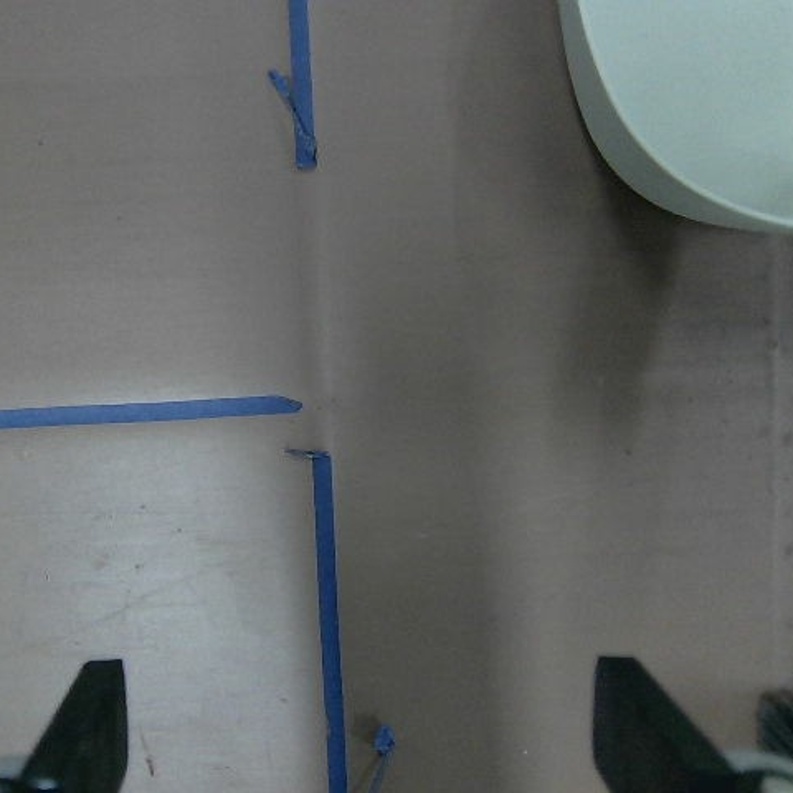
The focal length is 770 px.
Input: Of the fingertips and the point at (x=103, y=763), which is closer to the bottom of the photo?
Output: the point at (x=103, y=763)
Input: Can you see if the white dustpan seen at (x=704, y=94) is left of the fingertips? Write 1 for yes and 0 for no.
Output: 0
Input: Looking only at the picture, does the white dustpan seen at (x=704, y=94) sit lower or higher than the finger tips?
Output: higher
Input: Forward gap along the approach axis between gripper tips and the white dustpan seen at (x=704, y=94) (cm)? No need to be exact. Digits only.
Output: 26
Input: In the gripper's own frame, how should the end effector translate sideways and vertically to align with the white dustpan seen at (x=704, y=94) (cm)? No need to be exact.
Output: 19 to the right; 19 up
